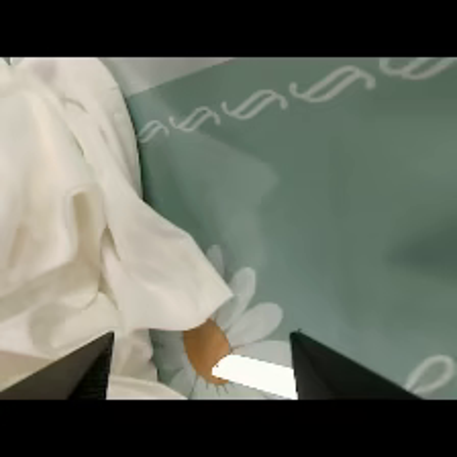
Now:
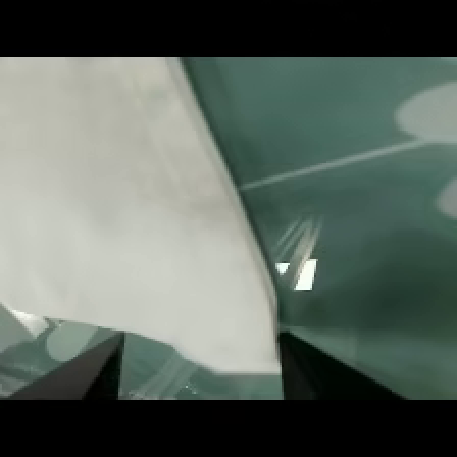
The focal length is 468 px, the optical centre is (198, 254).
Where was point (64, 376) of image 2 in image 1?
on the gripper
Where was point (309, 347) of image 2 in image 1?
on the gripper
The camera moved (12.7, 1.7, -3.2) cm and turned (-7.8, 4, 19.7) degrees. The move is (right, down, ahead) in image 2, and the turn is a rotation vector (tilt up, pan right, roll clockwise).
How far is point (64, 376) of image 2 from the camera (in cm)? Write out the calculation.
Same point in image 1: it moves with the camera, so can't triangulate
Depth by eye ≈ 14.5 cm
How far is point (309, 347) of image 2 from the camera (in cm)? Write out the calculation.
Same point in image 1: it moves with the camera, so can't triangulate
Depth by eye ≈ 17.4 cm
